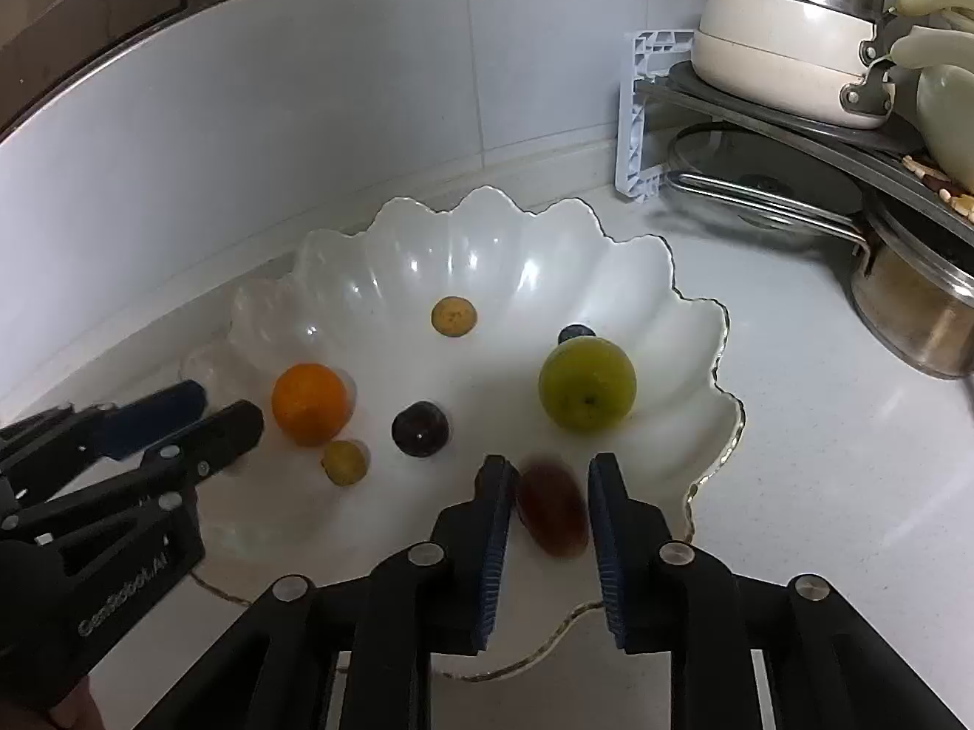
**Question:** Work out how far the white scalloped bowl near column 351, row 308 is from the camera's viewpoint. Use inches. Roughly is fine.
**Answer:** About 11 inches

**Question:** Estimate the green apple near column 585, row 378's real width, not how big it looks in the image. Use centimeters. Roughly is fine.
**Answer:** About 5 centimeters

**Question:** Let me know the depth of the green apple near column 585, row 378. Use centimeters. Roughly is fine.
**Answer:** About 21 centimeters

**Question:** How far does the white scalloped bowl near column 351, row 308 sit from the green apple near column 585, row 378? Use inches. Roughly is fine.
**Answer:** About 7 inches

